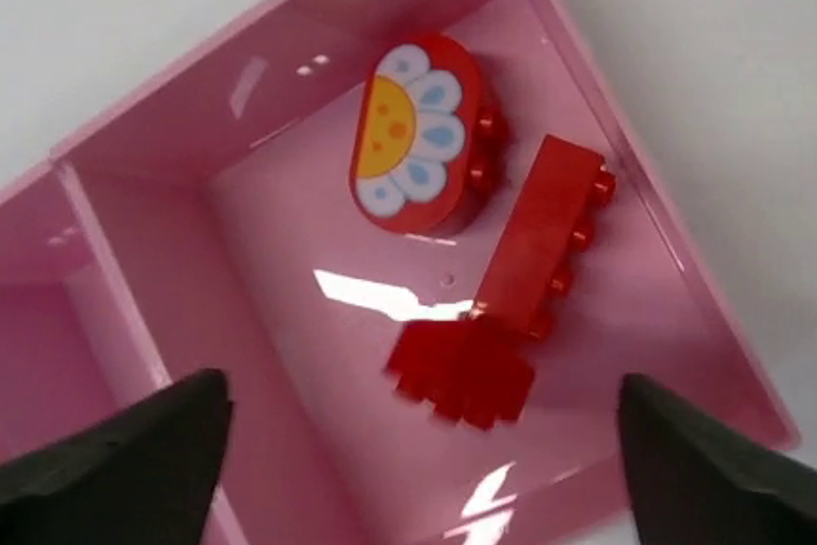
Q1. Would turning the camera left swing it toward or away from the pink tray near (190,232)?
A1. Toward.

Q2. Should the camera swing left or right to carry the pink tray near (190,232) away from the centre of the view?
A2. Right.

